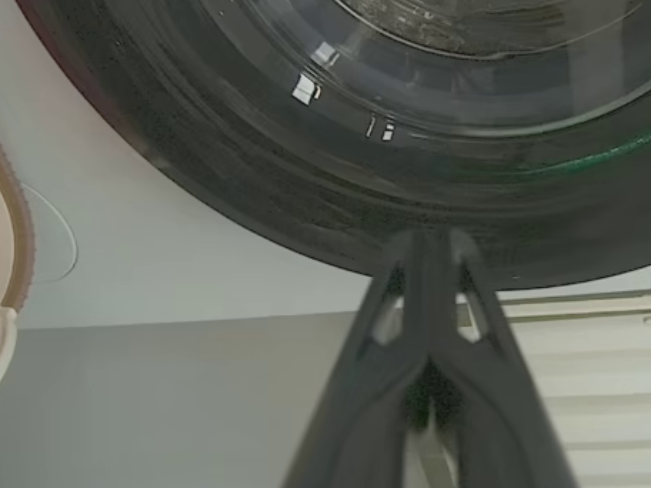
The 3D distance between the spot at [484, 209] and the spot at [514, 234] comes to three centimetres.
A straight line from the spot at [6, 63] to the spot at [621, 171] would be forty-one centimetres long.
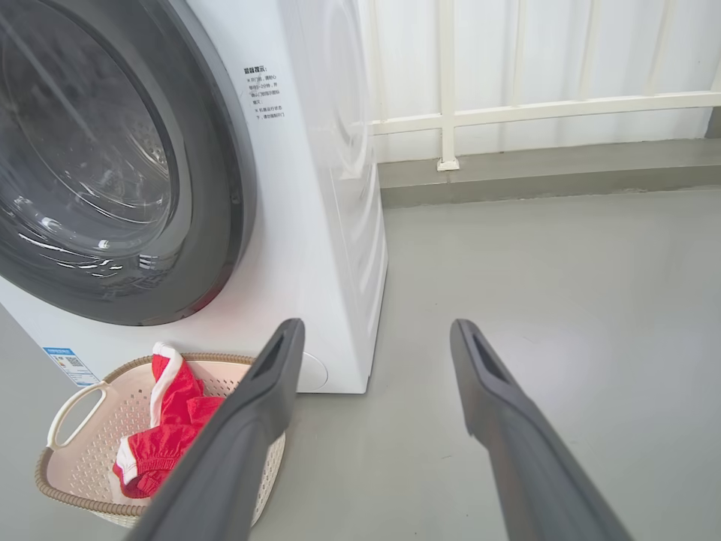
The 3D distance between the white railing at [599, 104] and the spot at [408, 80] comes to sixty-three centimetres.
A straight line from the spot at [306, 273] to the spot at [125, 515] would be thirty-six centimetres long.
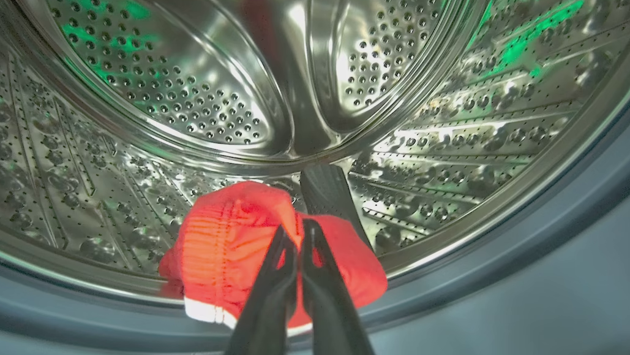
The 3D distance between the spot at [457, 118] and the spot at [567, 213] comes to twenty centimetres.
A straight line from the spot at [373, 144] to the grey gasket at [529, 305] would be twenty-eight centimetres long.
